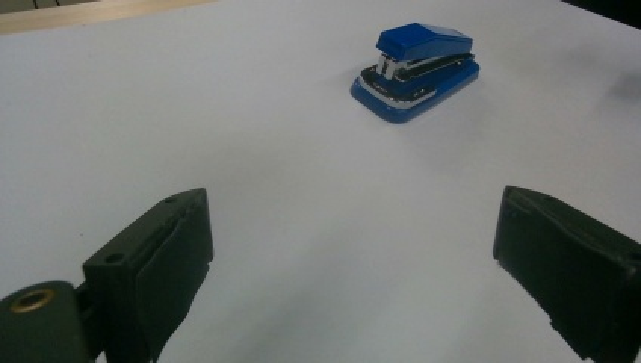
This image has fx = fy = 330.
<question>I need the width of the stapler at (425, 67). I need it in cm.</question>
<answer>About 10.1 centimeters</answer>
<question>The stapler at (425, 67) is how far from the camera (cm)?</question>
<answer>About 26.5 centimeters</answer>
